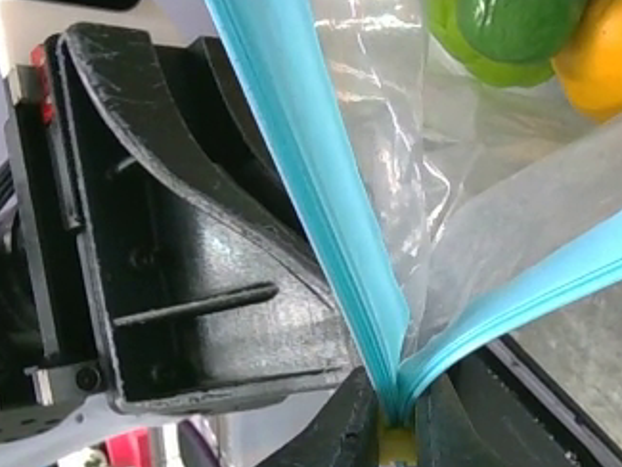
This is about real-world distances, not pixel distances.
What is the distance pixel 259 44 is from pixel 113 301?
0.291 ft

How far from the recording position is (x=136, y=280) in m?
0.198

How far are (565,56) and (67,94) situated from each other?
133 mm

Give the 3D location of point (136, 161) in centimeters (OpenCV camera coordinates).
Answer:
(-4.3, -1.8, 20.1)

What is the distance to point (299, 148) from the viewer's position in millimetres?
135

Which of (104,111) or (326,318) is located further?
(104,111)

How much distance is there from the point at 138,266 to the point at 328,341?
65 millimetres

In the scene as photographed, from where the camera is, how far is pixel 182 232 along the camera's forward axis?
19.3cm

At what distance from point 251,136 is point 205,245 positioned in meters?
0.035

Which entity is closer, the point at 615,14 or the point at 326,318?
the point at 326,318

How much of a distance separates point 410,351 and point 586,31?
0.366 feet

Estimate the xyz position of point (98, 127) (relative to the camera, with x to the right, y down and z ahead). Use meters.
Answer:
(-0.052, -0.026, 0.201)

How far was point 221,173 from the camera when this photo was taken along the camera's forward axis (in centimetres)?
18.2

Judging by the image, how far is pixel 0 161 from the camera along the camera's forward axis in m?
0.650

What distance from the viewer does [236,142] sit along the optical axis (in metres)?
0.207

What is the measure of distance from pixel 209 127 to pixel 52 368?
0.074m

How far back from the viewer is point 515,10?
0.632 ft

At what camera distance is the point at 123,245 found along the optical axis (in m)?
0.198

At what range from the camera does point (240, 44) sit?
0.130 m

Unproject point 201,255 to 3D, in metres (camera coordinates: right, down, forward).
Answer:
(-0.026, 0.006, 0.188)
